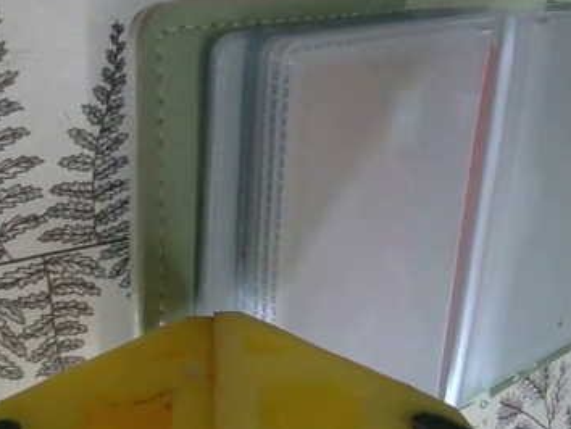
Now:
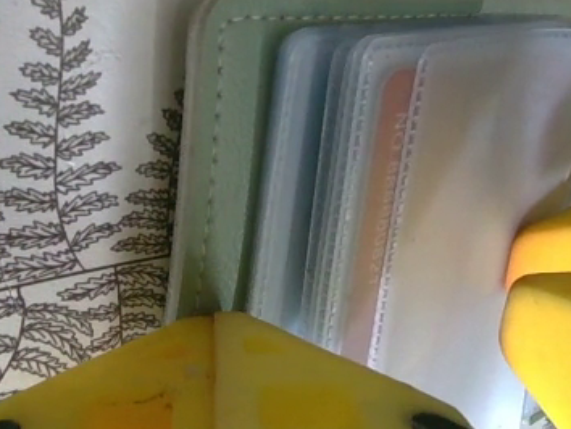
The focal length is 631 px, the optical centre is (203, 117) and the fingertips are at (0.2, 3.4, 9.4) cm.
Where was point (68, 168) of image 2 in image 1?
out of view
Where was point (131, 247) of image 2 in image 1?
[58, 237]
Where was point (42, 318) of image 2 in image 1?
out of view
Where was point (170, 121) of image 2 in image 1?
[90, 116]
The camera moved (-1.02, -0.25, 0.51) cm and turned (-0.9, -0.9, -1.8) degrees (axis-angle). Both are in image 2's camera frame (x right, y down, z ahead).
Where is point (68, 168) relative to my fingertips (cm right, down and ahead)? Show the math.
Match in image 1: out of view, so can't triangulate
Depth by eye ≈ 7.9 cm
Right of the camera = (x - centre x) · depth / focal length = (68 - 203) · 7.9 / 631 = -1.7 cm
Down from the camera = (y - centre y) · depth / focal length = (168 - 117) · 7.9 / 631 = 0.6 cm
From the fingertips = (right, down, depth) - fingertips = (-1.7, 0.6, 7.9) - (0.2, 3.4, 9.4) = (-1.9, -2.8, -1.5) cm
Between the fingers? no
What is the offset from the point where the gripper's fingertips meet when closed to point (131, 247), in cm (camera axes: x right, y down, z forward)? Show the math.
Match in image 1: (58, 237)
Lens distortion: small
With the camera's turn undone = (58, 237) rotated by (0.9, 0.9, 1.8) degrees = (65, 222)
Disparity in x = 65 - 131 = -66 px
Pixels from centre = 65 - 203 = -138 px
Depth = (focal length · move right - pixels from centre · move ahead) / disparity = (631 · (-1.02) - (-138) · 0.51) / (-66) = (-643.62 - (-70.38)) / (-66) = -573.24 / (-66) = 8.7 cm
Right of the camera = (x - centre x) · depth / focal length = (131 - 203) · 8.7 / 631 = -1.0 cm
Down from the camera = (y - centre y) · depth / focal length = (247 - 117) · 8.7 / 631 = 1.8 cm
From the fingertips = (right, down, depth) - fingertips = (-1.0, 1.8, 8.7) - (0.2, 3.4, 9.4) = (-1.2, -1.6, -0.7) cm
Between the fingers? maybe
